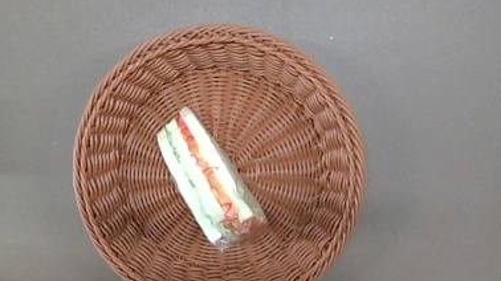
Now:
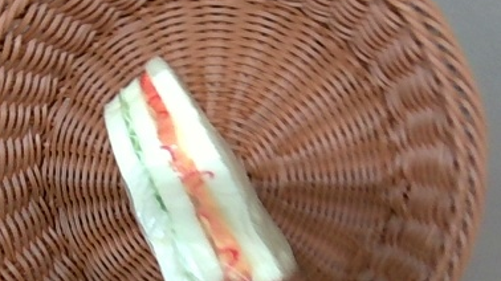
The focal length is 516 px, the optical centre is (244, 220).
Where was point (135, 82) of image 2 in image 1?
[174, 120]
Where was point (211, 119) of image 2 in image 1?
[216, 139]
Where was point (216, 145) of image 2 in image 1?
[219, 153]
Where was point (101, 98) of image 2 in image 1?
[153, 129]
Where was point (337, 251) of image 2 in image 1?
[291, 213]
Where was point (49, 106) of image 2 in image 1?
[123, 134]
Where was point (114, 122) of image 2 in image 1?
[163, 142]
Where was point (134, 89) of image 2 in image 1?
[173, 124]
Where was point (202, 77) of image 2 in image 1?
[210, 116]
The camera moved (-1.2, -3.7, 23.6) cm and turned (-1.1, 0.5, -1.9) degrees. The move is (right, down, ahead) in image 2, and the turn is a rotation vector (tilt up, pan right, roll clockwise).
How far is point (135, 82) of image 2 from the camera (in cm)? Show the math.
In image 1: (174, 120)
Lens distortion: small
Corrected for the turn = (174, 120) rotated by (1.1, -0.5, 1.9) degrees = (173, 107)
Parallax in x = 173 − 135 = 38 px
Pixels from centre = 173 − 244 = -71 px
Depth = (focal length × move right − pixels from centre × move ahead) ÷ parallax = (516 × (-1.2) − (-71) × 23.6) ÷ 38 = (-619.2 − (-1675.6)) ÷ 38 = 1056.4 ÷ 38 = 27.8 cm
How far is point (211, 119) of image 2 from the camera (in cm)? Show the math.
In image 1: (216, 139)
Lens distortion: small
Corrected for the turn = (216, 139) rotated by (1.1, -0.5, 1.9) degrees = (214, 128)
Parallax in y = 128 − 119 = 9 px, too small to triangulate
Estimated depth ≈ 31.4 cm
